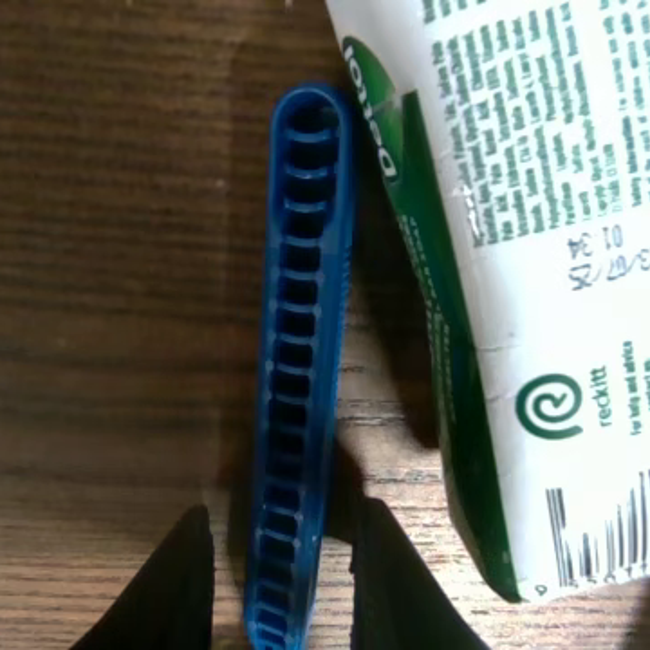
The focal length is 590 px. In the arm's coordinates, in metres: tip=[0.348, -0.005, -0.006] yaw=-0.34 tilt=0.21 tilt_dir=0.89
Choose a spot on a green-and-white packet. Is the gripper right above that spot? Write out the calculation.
Green-and-white packet: at (609, 132)
Spot straight below the gripper: (258, 538)
Error right in the picture ≈ 0.031 m
Error up in the picture ≈ 0.061 m
Picture right, in the arm's axes = (cos(yaw), sin(yaw)) = (cos(-0.34), sin(-0.34)) = (0.943, -0.333)
Picture up, in the arm's axes = (-sin(yaw), cos(yaw)) = (0.333, 0.943)
Move = error right × picture right + error up × picture up = 0.031 × (0.943, -0.333) + 0.061 × (0.333, 0.943) = (0.050, 0.047) m
Goal = tip + move = (0.348, -0.005) + (0.050, 0.047) = (0.398, 0.042) m
Distance to move = √(0.050² + 0.047²) = 0.069 m
Lined up (within 0.02 m)? 0.069 ≥ 0.02, so no
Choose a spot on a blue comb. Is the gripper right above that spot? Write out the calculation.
Blue comb: at (311, 141)
Spot straight below the gripper: (258, 538)
Error right in the picture ≈ 0.007 m
Error up in the picture ≈ 0.062 m
Picture right, in the arm's axes = (cos(yaw), sin(yaw)) = (cos(-0.34), sin(-0.34)) = (0.943, -0.333)
Picture up, in the arm's axes = (-sin(yaw), cos(yaw)) = (0.333, 0.943)
Move = error right × picture right + error up × picture up = 0.007 × (0.943, -0.333) + 0.062 × (0.333, 0.943) = (0.027, 0.056) m
Goal = tip + move = (0.348, -0.005) + (0.027, 0.056) = (0.375, 0.051) m
Distance to move = √(0.027² + 0.056²) = 0.062 m
Lined up (within 0.02 m)? 0.062 ≥ 0.02, so no
